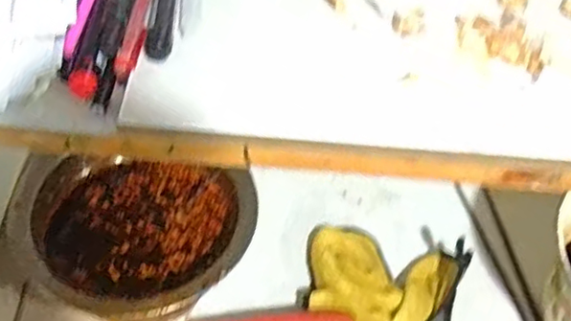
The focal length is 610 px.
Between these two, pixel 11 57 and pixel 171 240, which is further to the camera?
pixel 171 240

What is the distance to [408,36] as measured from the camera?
370mm

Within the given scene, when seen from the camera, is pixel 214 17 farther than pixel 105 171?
No

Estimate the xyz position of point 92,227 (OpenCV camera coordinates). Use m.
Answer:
(-0.185, 0.063, 0.585)

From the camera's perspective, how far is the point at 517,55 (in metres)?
0.363

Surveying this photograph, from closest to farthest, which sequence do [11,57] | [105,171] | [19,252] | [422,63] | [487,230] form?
[11,57], [422,63], [19,252], [105,171], [487,230]

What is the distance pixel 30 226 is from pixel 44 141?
26.3cm

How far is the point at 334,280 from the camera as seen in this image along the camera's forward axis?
0.621 metres

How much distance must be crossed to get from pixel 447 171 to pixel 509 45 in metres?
0.090

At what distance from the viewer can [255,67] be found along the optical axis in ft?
1.153

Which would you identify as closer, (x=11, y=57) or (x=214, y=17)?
(x=11, y=57)

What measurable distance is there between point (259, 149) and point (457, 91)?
119 millimetres

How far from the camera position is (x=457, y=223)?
71.8 cm

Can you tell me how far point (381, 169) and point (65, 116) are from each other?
17.3cm

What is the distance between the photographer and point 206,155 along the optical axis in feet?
1.083

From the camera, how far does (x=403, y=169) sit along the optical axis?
336 mm

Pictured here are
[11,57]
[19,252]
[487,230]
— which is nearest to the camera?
[11,57]

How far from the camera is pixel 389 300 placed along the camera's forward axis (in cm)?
60.7

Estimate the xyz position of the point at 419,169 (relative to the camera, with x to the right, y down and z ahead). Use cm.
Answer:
(7.1, 0.3, 33.6)

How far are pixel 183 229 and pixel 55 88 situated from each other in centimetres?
29.0

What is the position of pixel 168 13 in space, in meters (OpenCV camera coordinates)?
(-0.070, -0.088, 0.354)

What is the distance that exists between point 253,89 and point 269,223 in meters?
0.359

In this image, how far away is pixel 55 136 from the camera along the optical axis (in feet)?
1.058
